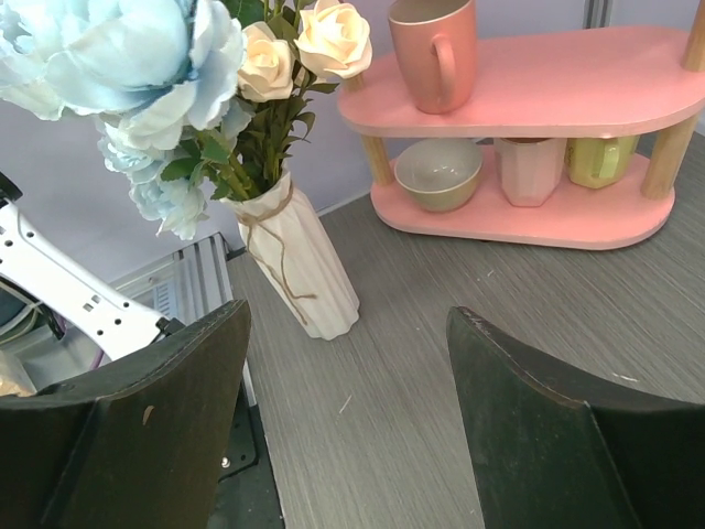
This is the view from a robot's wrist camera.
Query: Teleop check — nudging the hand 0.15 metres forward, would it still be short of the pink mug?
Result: Yes
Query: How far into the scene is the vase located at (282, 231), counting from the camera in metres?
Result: 0.403
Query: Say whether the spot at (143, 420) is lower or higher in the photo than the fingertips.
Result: Lower
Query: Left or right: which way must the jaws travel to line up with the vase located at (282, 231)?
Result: left
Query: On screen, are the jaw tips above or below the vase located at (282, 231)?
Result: Below
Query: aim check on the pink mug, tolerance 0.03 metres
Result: No
